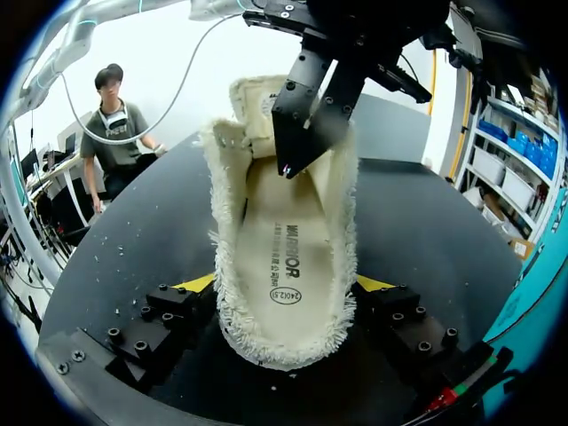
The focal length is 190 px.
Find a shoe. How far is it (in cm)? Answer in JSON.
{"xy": [285, 237], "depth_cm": 13.8}
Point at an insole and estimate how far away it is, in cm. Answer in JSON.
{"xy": [282, 257], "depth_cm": 12.4}
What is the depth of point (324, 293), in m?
0.102
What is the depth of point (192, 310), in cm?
6.7
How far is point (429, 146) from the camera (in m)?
1.644
